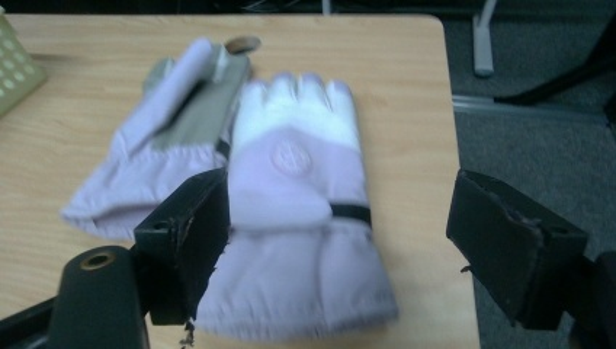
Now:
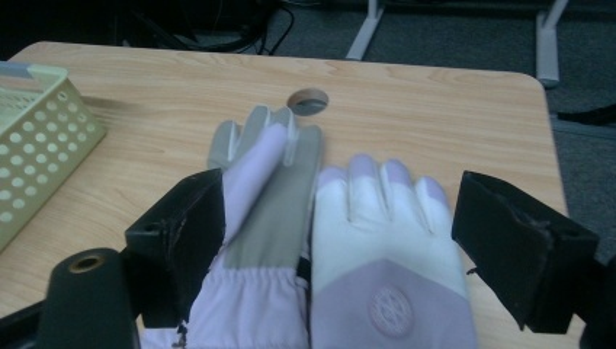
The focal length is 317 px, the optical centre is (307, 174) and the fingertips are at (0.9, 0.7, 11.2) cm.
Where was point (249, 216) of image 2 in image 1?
[177, 114]
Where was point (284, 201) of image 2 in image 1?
[209, 104]
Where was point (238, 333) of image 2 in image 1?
[158, 186]
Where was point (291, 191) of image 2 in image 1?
[216, 98]
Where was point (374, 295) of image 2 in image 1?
[277, 147]
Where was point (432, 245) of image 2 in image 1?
[333, 118]
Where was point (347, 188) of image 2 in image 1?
[266, 90]
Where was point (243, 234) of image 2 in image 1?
[170, 128]
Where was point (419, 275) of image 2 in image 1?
[320, 139]
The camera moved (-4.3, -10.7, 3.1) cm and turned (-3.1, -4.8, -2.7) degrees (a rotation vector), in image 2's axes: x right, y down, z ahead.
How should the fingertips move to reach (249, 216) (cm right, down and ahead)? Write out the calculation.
Match in image 1: (177, 114)
Lens distortion: small
Without the rotation = (177, 114) rotated by (3.1, 4.8, 2.7) degrees = (209, 93)
Disparity in y = 93 - 216 = -123 px
Pixels from centre = 93 - 174 = -81 px
Depth = (focal length * move down - pixels from centre * move ahead) / disparity = (317 * (-10.7) - (-81) * 3.1) / (-123) = (-3391.9 - (-251.1)) / (-123) = -3140.8 / (-123) = 25.5 cm
Right of the camera = (x - centre x) * depth / focal length = (249 - 307) * 25.5 / 317 = -4.7 cm
Down from the camera = (y - centre y) * depth / focal length = (216 - 174) * 25.5 / 317 = 3.4 cm
From the fingertips = (right, down, depth) - fingertips = (-4.7, 3.4, 25.5) - (0.9, 0.7, 11.2) = (-5.6, 2.7, 14.3) cm
If I closed now, would that point be between the fingertips? no
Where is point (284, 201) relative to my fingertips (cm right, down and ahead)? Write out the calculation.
Match in image 1: (209, 104)
Lens distortion: small
Without the rotation = (209, 104) rotated by (3.1, 4.8, 2.7) degrees = (240, 84)
Disparity in y = 84 - 201 = -117 px
Pixels from centre = 84 - 174 = -90 px
Depth = (focal length * move down - pixels from centre * move ahead) / disparity = (317 * (-10.7) - (-90) * 3.1) / (-117) = (-3391.9 - (-279)) / (-117) = -3112.9 / (-117) = 26.6 cm
Right of the camera = (x - centre x) * depth / focal length = (284 - 307) * 26.6 / 317 = -1.9 cm
Down from the camera = (y - centre y) * depth / focal length = (201 - 174) * 26.6 / 317 = 2.3 cm
From the fingertips = (right, down, depth) - fingertips = (-1.9, 2.3, 26.6) - (0.9, 0.7, 11.2) = (-2.8, 1.6, 15.4) cm
If I closed now, would that point be between the fingertips? no
